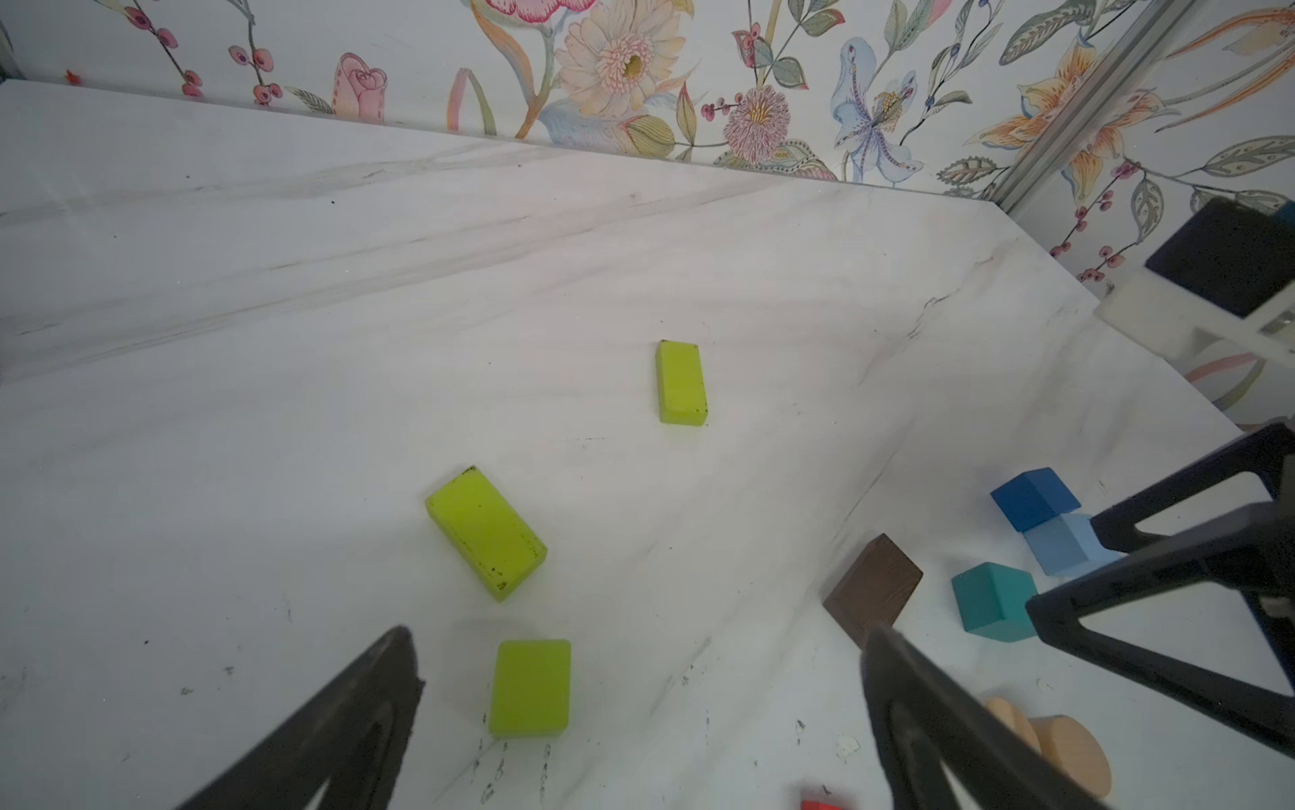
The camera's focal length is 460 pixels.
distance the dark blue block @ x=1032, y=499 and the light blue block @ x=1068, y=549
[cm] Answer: about 3 cm
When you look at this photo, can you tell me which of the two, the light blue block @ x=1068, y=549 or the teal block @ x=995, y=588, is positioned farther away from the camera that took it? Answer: the light blue block
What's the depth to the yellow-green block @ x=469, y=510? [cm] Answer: about 23 cm
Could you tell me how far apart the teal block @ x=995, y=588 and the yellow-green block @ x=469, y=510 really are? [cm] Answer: about 29 cm
